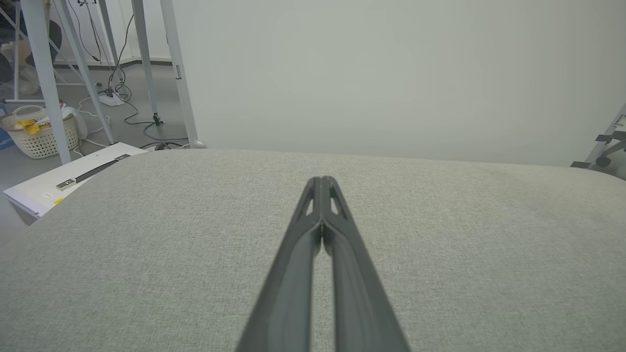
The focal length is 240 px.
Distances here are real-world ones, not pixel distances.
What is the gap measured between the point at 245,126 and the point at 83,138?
0.93 m

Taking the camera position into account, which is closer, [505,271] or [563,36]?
[505,271]

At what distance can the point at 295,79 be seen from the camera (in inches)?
22.13

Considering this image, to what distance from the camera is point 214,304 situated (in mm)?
192

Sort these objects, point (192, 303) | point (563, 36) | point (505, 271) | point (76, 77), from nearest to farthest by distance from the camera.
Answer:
point (192, 303) < point (505, 271) < point (563, 36) < point (76, 77)

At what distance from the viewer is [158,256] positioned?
22.4 centimetres

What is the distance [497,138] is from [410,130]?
9.14 inches

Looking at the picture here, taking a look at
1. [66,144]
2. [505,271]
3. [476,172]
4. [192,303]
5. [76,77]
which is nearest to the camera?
[192,303]

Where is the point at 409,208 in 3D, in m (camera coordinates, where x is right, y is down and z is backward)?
(0.126, 0.050, -0.307)

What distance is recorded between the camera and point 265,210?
0.28 metres

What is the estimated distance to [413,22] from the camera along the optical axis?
489mm

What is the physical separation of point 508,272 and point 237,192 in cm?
31.3

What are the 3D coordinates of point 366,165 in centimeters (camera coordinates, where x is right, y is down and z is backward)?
(9.1, -0.6, -40.1)

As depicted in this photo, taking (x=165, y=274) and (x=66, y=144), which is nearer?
(x=165, y=274)

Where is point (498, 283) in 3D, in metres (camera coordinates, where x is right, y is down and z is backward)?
(0.180, 0.110, -0.222)

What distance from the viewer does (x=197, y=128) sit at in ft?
2.12

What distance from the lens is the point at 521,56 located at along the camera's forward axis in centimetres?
50.7

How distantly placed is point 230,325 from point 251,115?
515 mm

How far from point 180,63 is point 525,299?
2.362 ft

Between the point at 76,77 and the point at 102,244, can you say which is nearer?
the point at 102,244

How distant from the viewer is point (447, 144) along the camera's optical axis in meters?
0.63

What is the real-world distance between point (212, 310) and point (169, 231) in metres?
0.10

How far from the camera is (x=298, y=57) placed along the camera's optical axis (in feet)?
1.76
